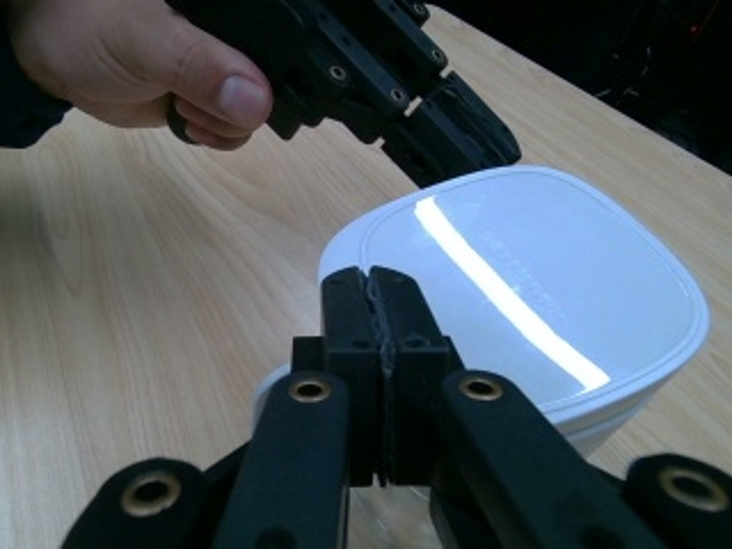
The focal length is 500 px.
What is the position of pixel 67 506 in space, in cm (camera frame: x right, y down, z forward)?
(-11.4, 8.9, 18.0)

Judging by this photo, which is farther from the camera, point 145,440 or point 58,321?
point 58,321

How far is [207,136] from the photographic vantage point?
7.94 inches

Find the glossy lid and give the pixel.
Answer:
(538, 268)

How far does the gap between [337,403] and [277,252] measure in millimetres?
227

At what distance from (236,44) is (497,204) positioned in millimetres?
103

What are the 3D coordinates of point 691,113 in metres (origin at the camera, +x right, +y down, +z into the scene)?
(1.163, -0.579, 1.879)

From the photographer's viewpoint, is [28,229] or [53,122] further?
[28,229]

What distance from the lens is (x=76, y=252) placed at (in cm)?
26.7

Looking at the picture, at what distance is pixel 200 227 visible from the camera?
0.29 m

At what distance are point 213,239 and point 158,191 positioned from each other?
0.06 meters

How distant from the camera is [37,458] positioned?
189mm

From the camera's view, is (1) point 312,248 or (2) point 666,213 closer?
(1) point 312,248

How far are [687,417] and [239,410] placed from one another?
21.4cm

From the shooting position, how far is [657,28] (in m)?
1.75

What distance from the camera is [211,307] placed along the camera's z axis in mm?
254

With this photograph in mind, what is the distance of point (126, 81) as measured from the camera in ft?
0.60

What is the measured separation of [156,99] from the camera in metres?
0.20
